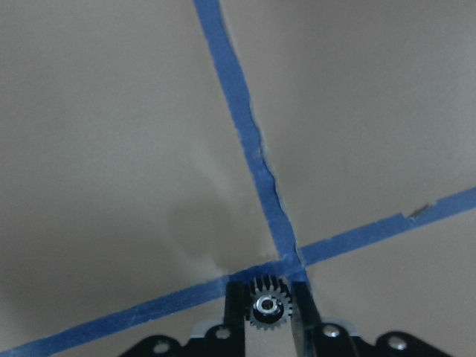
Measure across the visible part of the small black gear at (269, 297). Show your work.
Physical span ~ 2.2 cm
Edges: (269, 276), (269, 328)
Apparent span = 328 - 276 = 52 px
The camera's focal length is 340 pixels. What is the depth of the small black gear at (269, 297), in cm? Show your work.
Depth = focal length * physical span / apparent span = 340 * 2.2 / 52 = 14.4 cm
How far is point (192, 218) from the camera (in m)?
0.151
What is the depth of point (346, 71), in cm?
14.2
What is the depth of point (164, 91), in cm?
13.9
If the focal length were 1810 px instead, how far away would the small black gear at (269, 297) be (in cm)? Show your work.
Depth = focal length * physical span / apparent span = 1810 * 2.2 / 52 = 76.6 cm
